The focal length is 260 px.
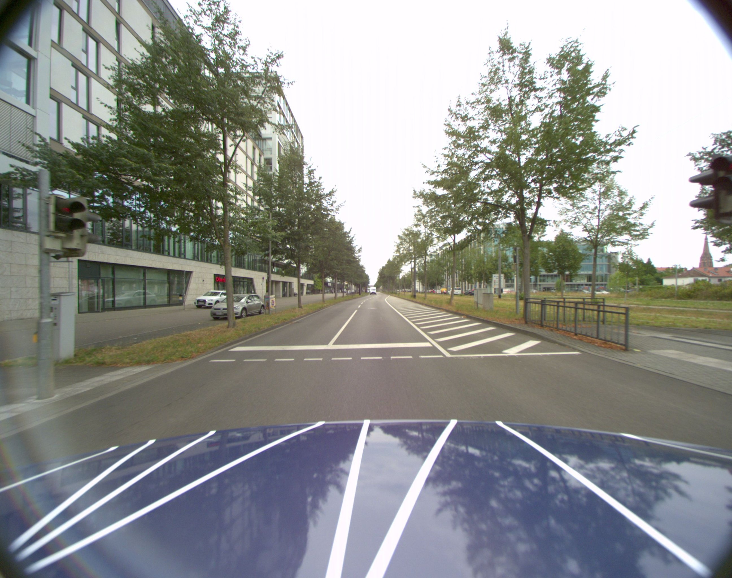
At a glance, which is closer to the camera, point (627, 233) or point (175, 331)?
point (175, 331)

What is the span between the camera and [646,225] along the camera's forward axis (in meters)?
18.2

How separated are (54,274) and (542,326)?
82.5 feet

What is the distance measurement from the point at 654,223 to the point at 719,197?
21.6m

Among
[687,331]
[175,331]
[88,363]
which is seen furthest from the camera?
[175,331]

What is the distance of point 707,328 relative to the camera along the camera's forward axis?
8.66 meters

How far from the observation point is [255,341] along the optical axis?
8885 mm

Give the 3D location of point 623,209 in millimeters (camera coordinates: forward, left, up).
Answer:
(18583, -18553, 5923)

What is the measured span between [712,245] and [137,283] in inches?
1897

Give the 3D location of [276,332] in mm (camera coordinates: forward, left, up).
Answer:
(11030, 3899, -1720)

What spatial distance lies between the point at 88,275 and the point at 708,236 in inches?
1851

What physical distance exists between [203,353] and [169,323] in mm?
9491

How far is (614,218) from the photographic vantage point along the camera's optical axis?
699 inches

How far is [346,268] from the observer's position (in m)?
42.7

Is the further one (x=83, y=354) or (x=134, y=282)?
(x=134, y=282)

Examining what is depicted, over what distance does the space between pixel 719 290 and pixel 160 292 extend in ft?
193

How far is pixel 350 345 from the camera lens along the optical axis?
801cm

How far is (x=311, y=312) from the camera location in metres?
18.4

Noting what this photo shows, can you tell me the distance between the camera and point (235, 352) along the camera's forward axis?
24.1ft

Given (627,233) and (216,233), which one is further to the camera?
(627,233)

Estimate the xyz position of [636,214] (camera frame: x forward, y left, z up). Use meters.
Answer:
(17.69, -18.54, 5.32)

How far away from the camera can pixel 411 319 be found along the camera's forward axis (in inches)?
527

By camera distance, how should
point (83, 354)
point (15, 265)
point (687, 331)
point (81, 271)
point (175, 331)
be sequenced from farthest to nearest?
point (81, 271)
point (15, 265)
point (175, 331)
point (687, 331)
point (83, 354)
